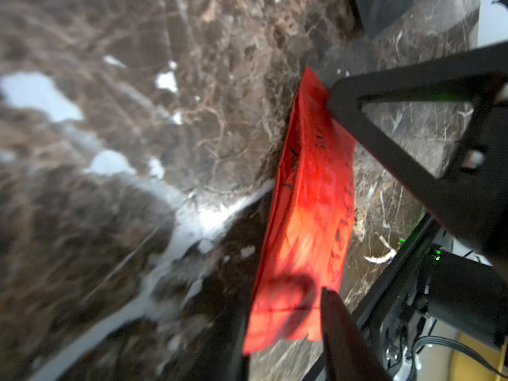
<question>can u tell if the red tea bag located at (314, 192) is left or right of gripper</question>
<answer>right</answer>
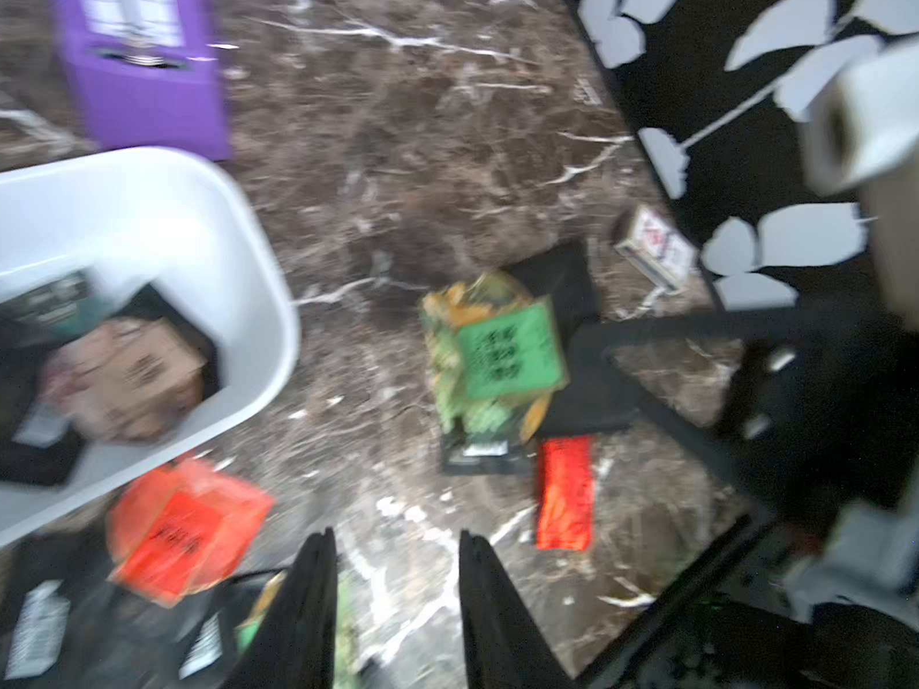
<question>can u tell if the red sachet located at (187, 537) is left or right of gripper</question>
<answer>left</answer>
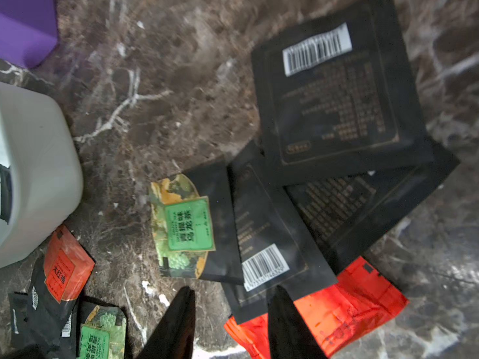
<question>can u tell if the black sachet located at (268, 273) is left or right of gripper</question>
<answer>right</answer>
